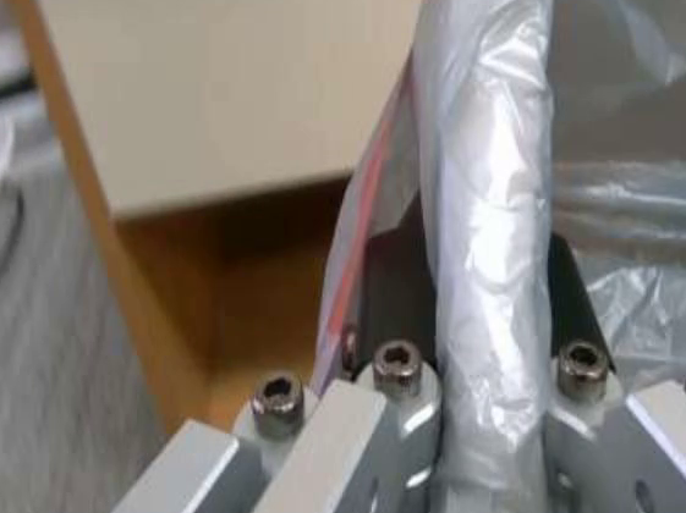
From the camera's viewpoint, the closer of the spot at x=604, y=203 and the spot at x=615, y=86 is the spot at x=615, y=86.
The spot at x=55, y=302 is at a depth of 29 inches.
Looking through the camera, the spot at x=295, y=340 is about 22 inches away.
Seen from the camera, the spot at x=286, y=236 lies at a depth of 26 inches.
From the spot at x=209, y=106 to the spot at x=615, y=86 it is 9 inches.
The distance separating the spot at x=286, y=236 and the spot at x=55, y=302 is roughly 12 inches.
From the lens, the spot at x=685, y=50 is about 5 inches away.
